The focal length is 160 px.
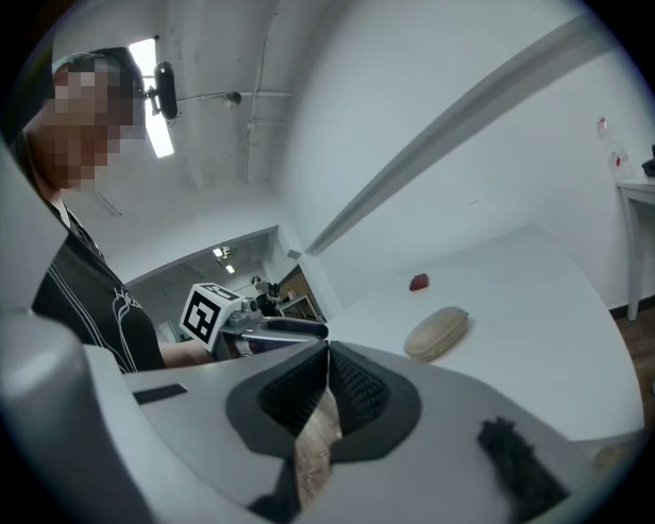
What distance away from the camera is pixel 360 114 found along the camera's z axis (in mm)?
898

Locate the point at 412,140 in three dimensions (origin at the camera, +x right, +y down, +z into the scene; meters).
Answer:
(0.493, -0.710, 0.739)

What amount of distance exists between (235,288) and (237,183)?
3.751 m

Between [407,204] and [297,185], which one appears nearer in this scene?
[407,204]

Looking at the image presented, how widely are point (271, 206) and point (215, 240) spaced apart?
41.73 inches

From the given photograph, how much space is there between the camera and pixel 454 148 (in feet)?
2.202

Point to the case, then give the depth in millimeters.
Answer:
(436, 333), 266 millimeters

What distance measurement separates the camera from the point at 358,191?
1.228m

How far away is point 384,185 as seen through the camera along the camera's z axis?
3.830 ft

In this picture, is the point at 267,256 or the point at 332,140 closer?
the point at 332,140

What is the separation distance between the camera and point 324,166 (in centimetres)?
141.9

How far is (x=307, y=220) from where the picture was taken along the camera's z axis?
207.8cm

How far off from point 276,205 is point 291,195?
1.881 feet

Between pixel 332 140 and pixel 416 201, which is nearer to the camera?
pixel 416 201

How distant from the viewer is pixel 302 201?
2006 millimetres

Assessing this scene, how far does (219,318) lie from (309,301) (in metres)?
3.589

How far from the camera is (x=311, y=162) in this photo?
5.116 feet

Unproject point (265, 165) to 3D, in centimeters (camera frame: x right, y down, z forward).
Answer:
(-103.1, -159.5, 232.1)
